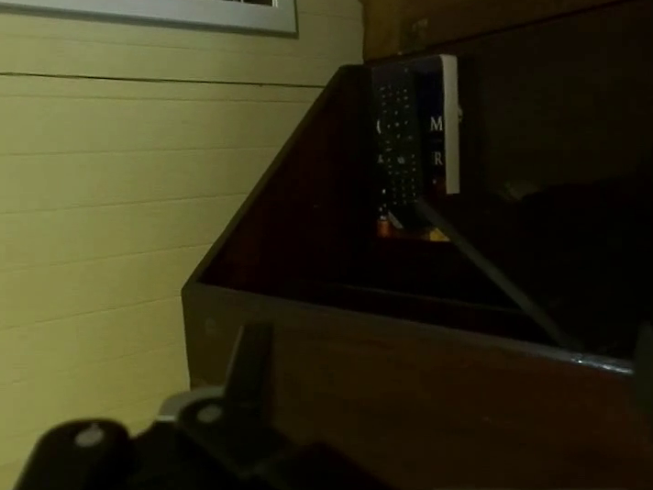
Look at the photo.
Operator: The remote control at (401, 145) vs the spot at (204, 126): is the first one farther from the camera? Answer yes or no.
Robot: No.
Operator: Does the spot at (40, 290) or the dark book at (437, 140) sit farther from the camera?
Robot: The spot at (40, 290).
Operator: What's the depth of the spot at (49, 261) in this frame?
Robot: 88.2 centimetres.
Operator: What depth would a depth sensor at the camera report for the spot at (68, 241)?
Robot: 89.6 centimetres.
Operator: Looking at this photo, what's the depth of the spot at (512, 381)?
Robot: 38.9 centimetres.
